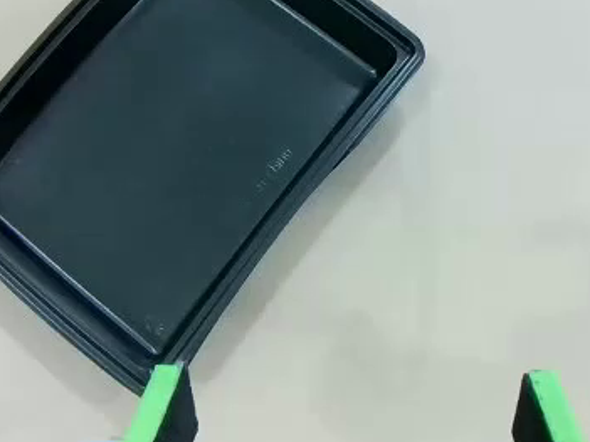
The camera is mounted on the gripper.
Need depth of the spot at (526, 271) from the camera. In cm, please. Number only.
27.2

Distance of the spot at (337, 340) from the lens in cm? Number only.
26.2

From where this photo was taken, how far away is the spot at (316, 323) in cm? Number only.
26.2

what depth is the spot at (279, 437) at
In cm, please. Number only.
25.4

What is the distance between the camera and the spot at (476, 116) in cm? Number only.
28.1

